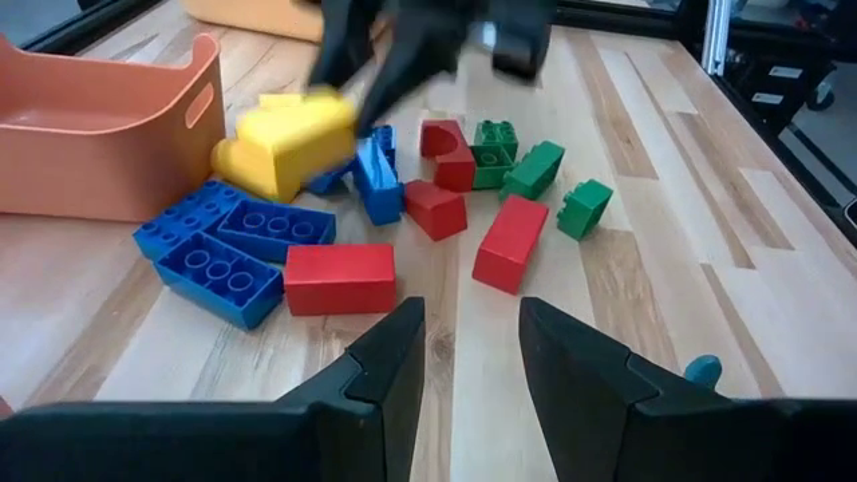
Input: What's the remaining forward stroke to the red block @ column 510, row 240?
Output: approximately 15.8 centimetres
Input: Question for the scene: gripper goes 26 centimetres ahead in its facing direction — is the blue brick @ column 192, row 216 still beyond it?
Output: no
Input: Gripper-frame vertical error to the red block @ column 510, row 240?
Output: 3.4 centimetres down
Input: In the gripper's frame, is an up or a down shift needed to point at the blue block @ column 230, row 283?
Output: down
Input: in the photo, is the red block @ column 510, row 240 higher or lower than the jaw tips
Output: higher
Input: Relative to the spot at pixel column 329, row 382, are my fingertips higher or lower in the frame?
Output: higher
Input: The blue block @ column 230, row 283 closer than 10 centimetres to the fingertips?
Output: no
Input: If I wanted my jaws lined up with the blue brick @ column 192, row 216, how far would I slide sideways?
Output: 16.0 centimetres to the left
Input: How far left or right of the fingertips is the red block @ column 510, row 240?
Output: 3.8 centimetres to the right
